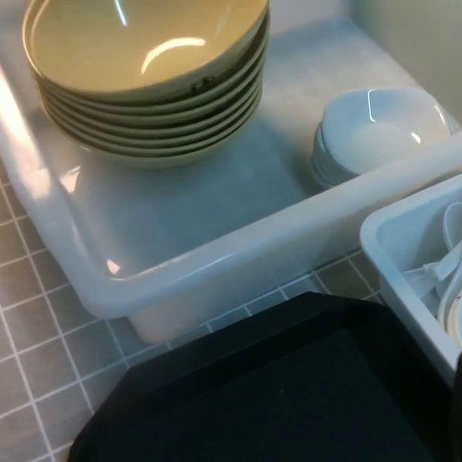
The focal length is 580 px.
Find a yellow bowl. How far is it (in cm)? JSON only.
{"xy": [136, 50], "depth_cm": 59.8}
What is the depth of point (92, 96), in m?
0.478
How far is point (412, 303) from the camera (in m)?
0.456
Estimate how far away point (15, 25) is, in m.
0.609
